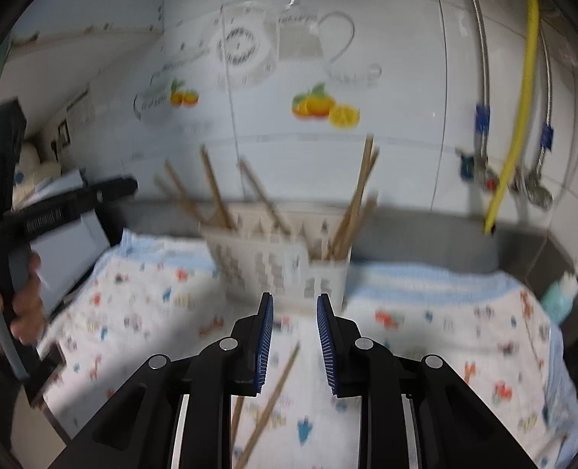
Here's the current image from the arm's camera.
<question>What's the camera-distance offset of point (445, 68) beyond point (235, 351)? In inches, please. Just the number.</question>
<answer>5.5</answer>
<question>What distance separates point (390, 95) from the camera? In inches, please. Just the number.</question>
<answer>10.5</answer>
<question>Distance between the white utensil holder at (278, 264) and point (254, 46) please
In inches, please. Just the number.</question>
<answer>12.7</answer>
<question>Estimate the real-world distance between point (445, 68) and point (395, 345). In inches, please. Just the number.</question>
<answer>15.8</answer>
